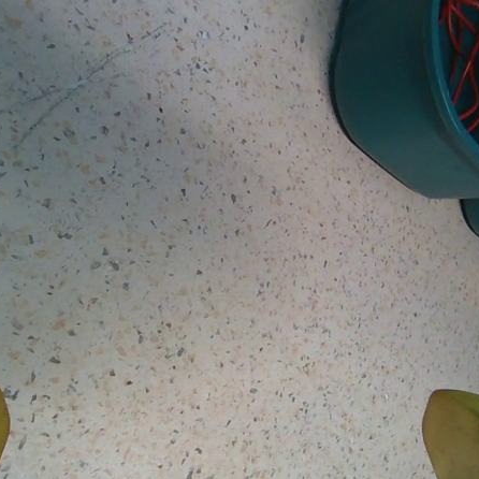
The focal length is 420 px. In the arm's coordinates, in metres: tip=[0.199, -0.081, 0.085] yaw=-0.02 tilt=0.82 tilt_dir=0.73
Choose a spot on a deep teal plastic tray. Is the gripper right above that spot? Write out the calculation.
Deep teal plastic tray: pixel (395, 110)
Going straight down, the gripper lands at: (87, 358)
Offset right in the picture ≈ 0.138 m
Offset up in the picture ≈ 0.114 m
Picture right, in the arm's axes = (cos(yaw), sin(yaw)) = (cos(-0.02), sin(-0.02)) = (1.000, -0.020)
Picture up, in the arm's axes = (-sin(yaw), cos(yaw)) = (0.020, 1.000)
Move = offset right × picture right + offset up × picture up = 0.138 × (1.000, -0.020) + 0.114 × (0.020, 1.000) = (0.140, 0.111) m
Target = tip + move = (0.199, -0.081) + (0.140, 0.111) = (0.339, 0.030) m
Distance to move = √(0.140² + 0.111²) = 0.179 m
Lined up (within 0.02 m)? 0.179 ≥ 0.02, so no
